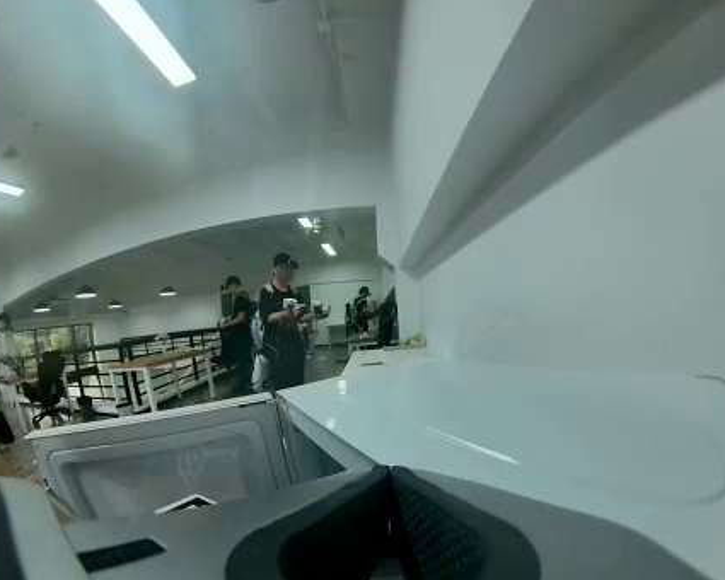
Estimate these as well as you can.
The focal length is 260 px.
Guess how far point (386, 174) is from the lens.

About 2633 mm from the camera.

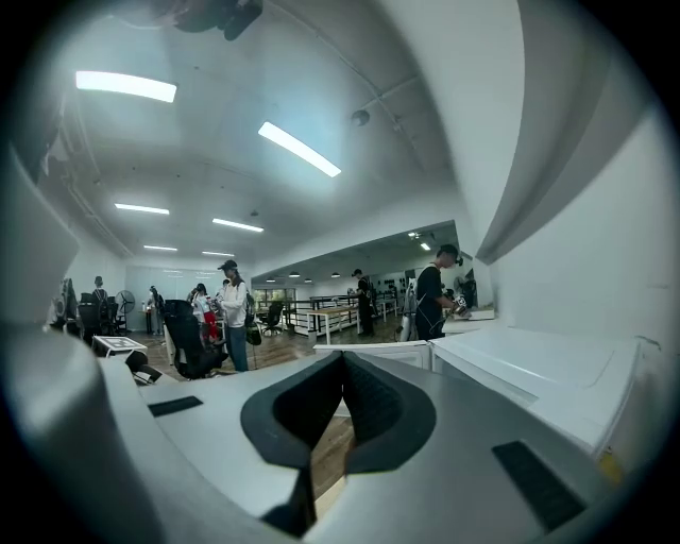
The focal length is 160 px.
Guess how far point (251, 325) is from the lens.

About 2128 mm from the camera.

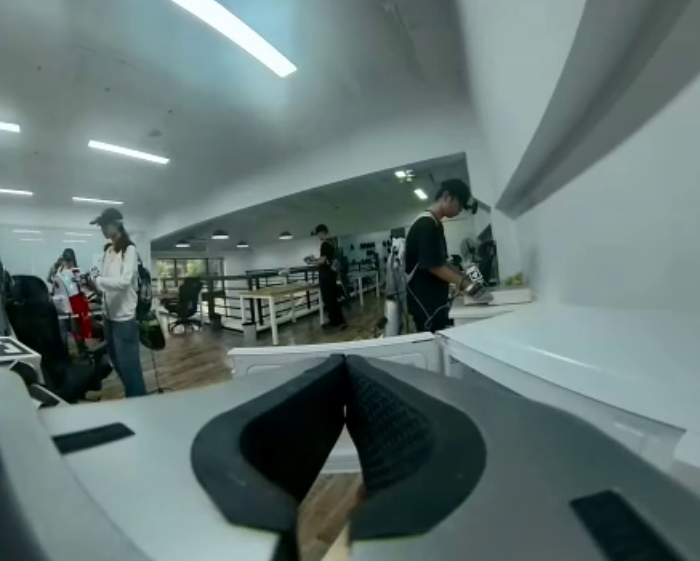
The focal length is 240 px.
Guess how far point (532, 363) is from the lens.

About 228 mm from the camera.

